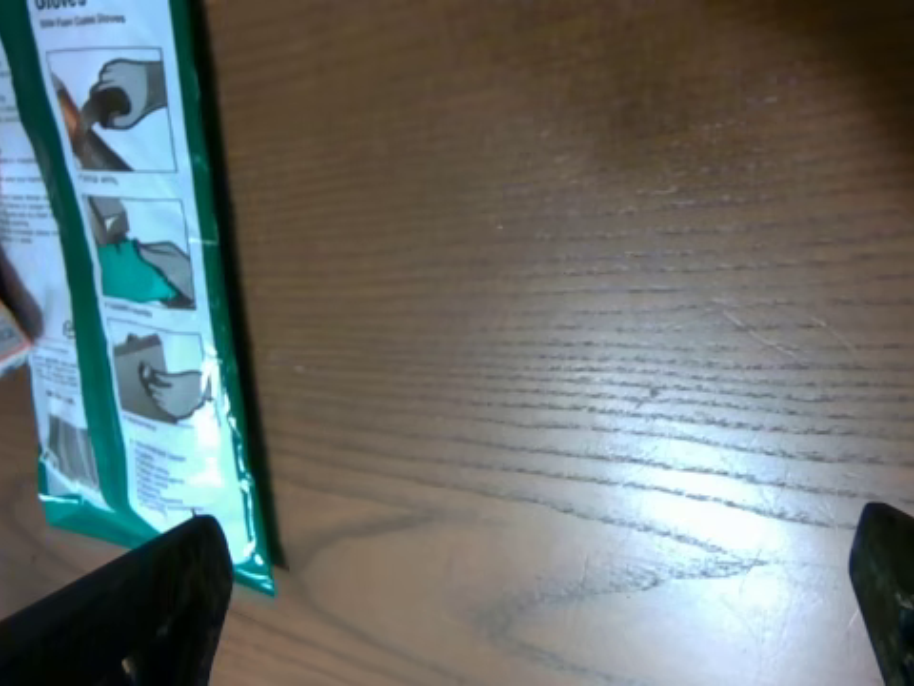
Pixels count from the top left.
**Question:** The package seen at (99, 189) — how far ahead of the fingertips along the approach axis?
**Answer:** 5.8 in.

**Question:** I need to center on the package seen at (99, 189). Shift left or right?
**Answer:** Left.

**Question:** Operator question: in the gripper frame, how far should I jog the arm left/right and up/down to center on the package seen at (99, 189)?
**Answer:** Left: 6.0 in, up: 1.2 in.

